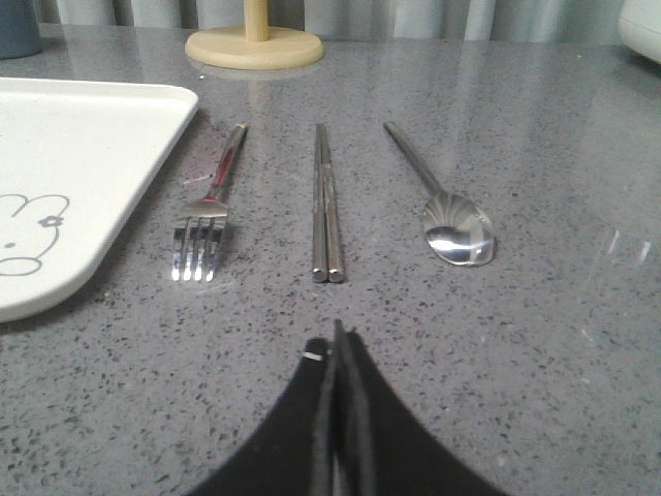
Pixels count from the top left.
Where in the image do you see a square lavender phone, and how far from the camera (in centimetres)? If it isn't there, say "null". null
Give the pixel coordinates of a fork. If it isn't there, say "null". 209,212
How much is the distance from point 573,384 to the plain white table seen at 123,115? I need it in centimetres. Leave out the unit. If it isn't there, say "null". null
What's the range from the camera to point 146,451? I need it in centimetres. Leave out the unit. 15.7
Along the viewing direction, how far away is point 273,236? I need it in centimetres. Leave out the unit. 25.7
